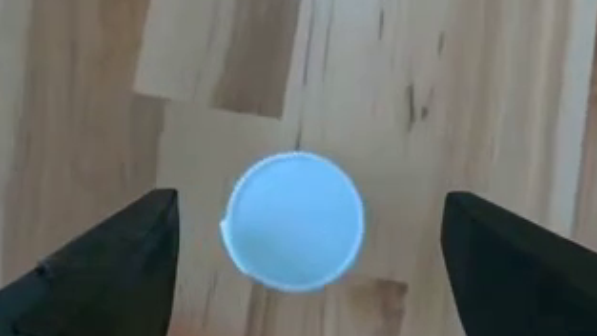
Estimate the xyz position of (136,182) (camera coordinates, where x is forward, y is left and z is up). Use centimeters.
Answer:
(18.0, 4.8, -0.4)

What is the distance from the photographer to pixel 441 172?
7.28 inches

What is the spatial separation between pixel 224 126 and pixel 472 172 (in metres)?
0.074

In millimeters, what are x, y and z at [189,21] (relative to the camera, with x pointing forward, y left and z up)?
(181, 33, 44)

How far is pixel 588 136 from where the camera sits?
0.615ft

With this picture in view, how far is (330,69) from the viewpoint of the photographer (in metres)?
0.183

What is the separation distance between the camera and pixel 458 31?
185mm

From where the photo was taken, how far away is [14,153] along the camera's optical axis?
0.177 meters

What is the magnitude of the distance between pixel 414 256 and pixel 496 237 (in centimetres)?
9.6

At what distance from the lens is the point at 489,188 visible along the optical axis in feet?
0.610

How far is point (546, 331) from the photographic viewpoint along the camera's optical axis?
3.14 inches

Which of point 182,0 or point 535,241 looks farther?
point 182,0

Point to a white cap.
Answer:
(294, 220)

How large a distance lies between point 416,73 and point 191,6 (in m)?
0.070

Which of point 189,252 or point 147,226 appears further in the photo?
point 189,252

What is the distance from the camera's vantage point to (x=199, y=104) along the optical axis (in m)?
0.181

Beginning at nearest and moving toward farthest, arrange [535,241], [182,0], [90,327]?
[90,327] < [535,241] < [182,0]

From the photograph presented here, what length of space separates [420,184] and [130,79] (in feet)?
0.298
